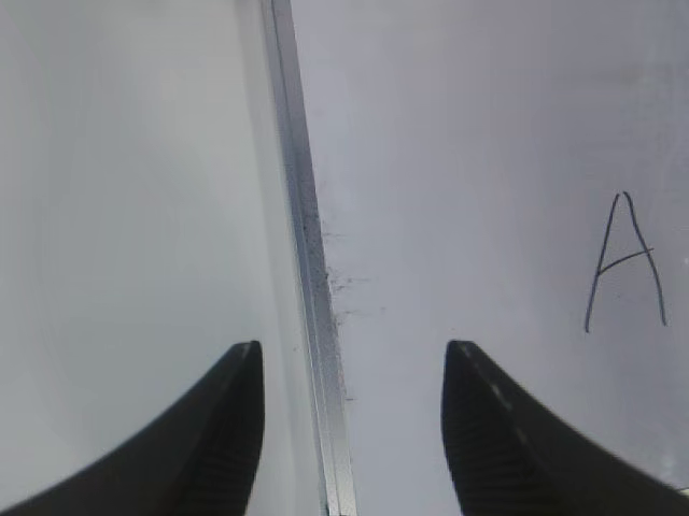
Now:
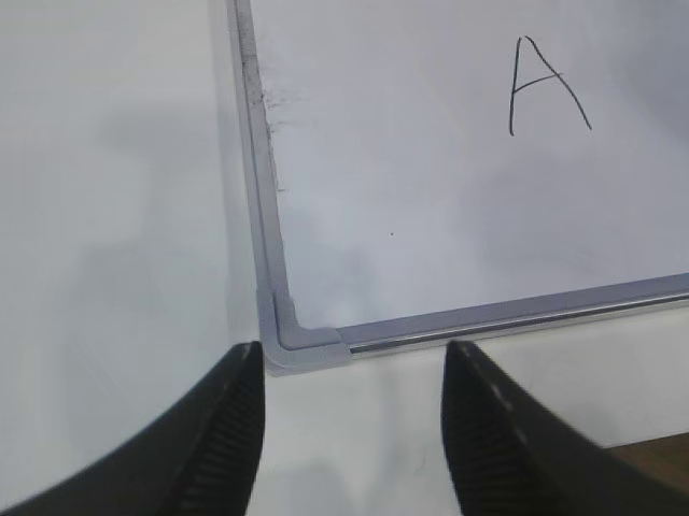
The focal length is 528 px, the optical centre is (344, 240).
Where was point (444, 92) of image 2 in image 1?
[523, 274]
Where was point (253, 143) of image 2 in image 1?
[318, 337]
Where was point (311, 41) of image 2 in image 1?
[381, 196]
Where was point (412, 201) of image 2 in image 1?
hidden
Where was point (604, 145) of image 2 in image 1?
[676, 345]
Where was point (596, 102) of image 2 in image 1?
[680, 290]
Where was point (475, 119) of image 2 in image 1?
[553, 311]
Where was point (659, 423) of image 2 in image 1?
out of view
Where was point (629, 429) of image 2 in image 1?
out of view
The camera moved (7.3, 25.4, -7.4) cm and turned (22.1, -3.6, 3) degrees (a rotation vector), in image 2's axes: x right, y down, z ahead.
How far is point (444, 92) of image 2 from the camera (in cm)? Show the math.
In image 1: (523, 274)
Lens distortion: small
With the camera's turn undone = (523, 274) rotated by (-22.1, 3.6, -3) degrees = (590, 487)
Disparity in y = 487 − 92 = 395 px
Pixels from centre = 487 − 240 = 247 px
Depth = (focal length × move down − pixels from centre × move ahead) ÷ disparity = (528 × 25.4 − 247 × (-7.4)) ÷ 395 = (13411.2 − (-1827.8)) ÷ 395 = 15239 ÷ 395 = 38.6 cm
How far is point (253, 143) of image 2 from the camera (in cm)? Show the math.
In image 1: (318, 337)
Lens distortion: small
With the camera's turn undone = (318, 337) rotated by (-22.1, 3.6, -3) degrees = (362, 577)
Disparity in y = 577 − 143 = 434 px
Pixels from centre = 577 − 240 = 337 px
Depth = (focal length × move down − pixels from centre × move ahead) ÷ disparity = (528 × 25.4 − 337 × (-7.4)) ÷ 434 = (13411.2 − (-2493.8)) ÷ 434 = 15905 ÷ 434 = 36.6 cm
